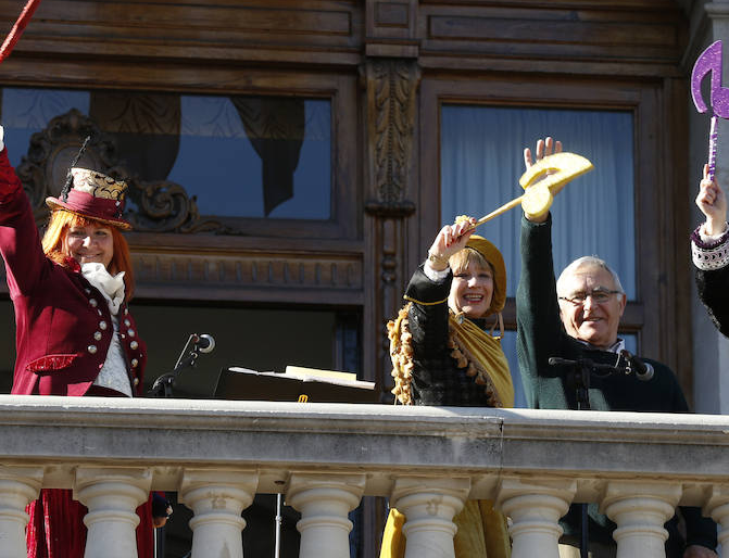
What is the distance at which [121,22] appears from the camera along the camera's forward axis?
62.9ft

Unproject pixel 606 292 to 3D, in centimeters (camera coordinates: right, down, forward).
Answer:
(75, 4, 1419)

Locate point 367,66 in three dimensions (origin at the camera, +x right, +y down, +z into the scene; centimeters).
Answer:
(1, -89, 1911)

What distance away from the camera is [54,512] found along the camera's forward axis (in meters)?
12.6

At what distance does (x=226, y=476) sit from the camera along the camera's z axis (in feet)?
37.8

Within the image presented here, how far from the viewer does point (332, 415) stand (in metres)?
11.6

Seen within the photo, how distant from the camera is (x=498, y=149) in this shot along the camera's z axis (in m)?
19.5

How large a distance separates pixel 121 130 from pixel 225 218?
0.59 meters

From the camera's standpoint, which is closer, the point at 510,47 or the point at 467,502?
the point at 467,502

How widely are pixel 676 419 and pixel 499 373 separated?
2.29m

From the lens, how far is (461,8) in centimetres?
1951

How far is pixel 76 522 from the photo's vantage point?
12657 mm

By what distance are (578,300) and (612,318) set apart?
120 millimetres

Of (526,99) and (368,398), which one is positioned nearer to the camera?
(368,398)

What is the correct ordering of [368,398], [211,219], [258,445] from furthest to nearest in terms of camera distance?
[211,219] → [368,398] → [258,445]

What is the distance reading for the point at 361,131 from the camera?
19.1 metres

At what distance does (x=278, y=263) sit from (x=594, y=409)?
501cm

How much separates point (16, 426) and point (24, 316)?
1.91m

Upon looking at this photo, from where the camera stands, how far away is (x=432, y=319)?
13.2 m

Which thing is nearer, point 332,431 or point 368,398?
point 332,431

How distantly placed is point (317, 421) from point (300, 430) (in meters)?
0.05

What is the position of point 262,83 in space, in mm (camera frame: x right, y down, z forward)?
(-430, -826, 19271)

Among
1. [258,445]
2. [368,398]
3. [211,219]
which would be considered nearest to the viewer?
[258,445]
